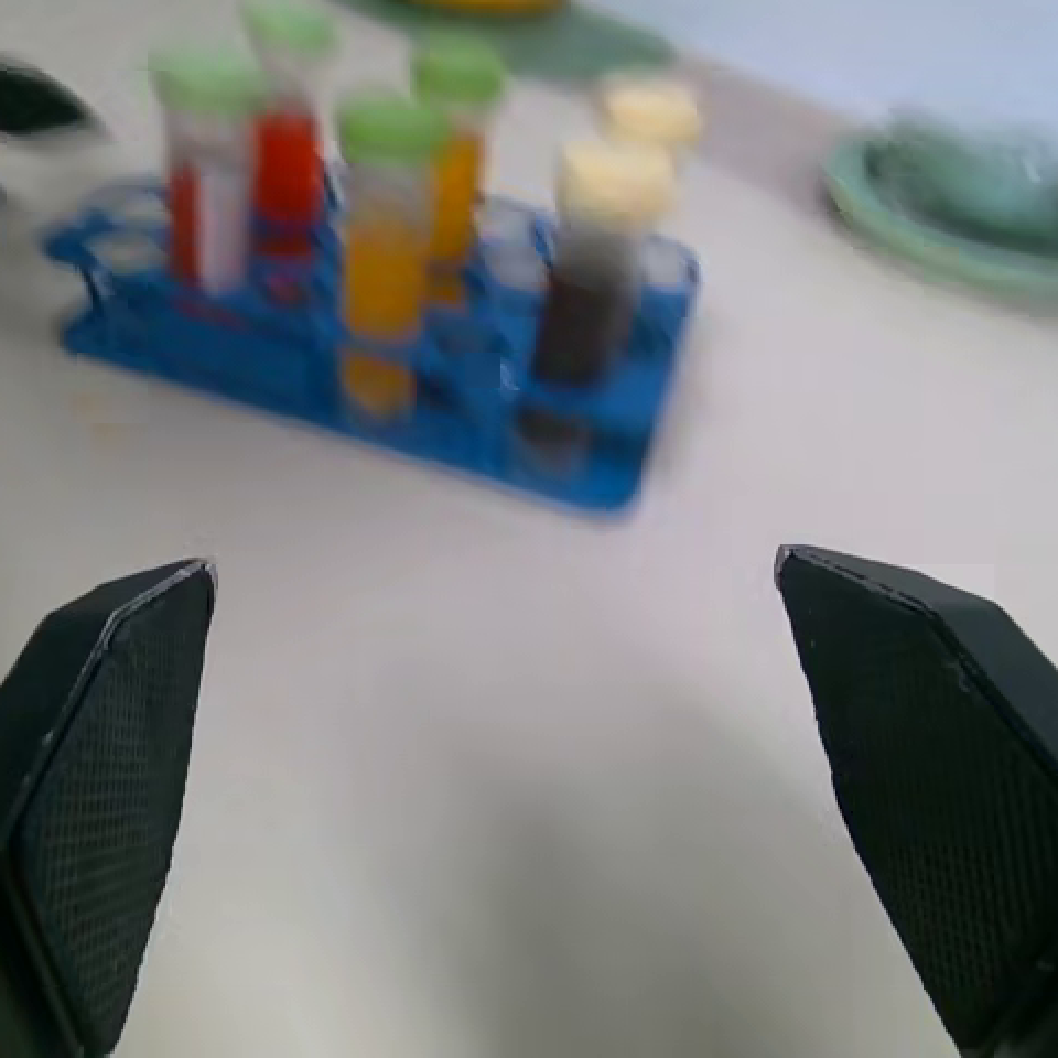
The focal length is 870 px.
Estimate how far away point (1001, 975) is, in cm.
6.4
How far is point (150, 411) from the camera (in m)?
0.34
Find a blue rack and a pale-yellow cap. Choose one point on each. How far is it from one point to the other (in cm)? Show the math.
Blue rack: at (470, 397), depth ≈ 29.7 cm
Pale-yellow cap: at (613, 181), depth ≈ 23.0 cm
Difference across the image ≈ 5.8 cm
Depth difference = 29.7 − 23.0 = 6.7 cm
Total distance = √(difference across the image² + depth difference²) = √(5.8² + 6.7²) = 8.9 cm
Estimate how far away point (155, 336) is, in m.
0.34
